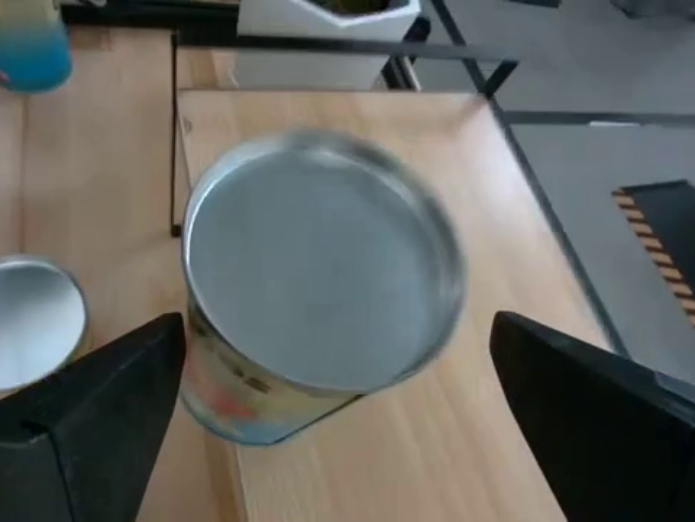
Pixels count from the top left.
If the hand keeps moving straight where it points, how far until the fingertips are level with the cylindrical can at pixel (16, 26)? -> 29 centimetres
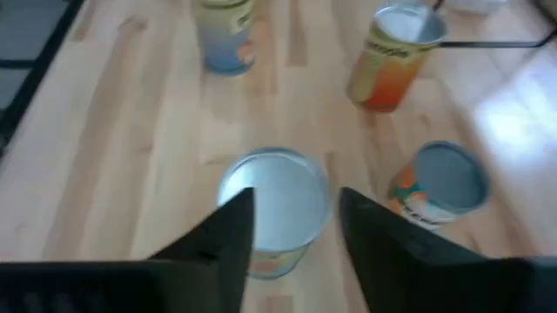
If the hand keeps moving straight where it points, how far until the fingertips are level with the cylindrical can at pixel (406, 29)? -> 20 centimetres
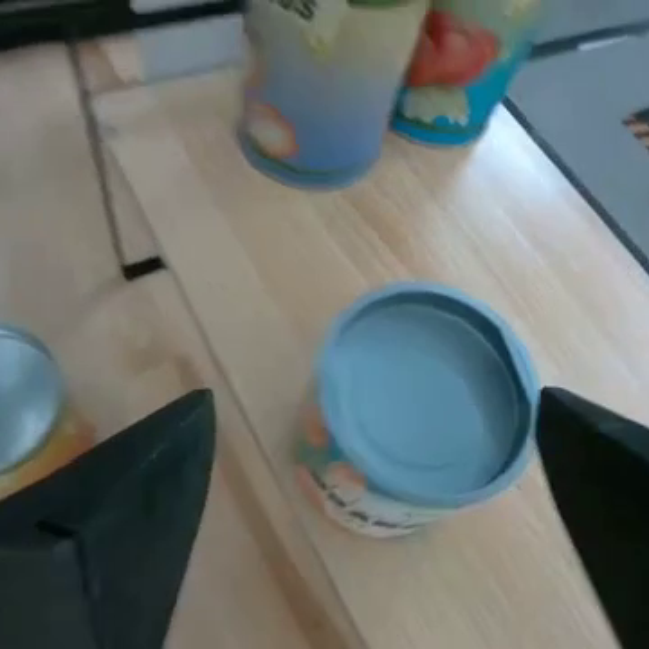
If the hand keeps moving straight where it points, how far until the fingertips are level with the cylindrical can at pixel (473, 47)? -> 17 centimetres
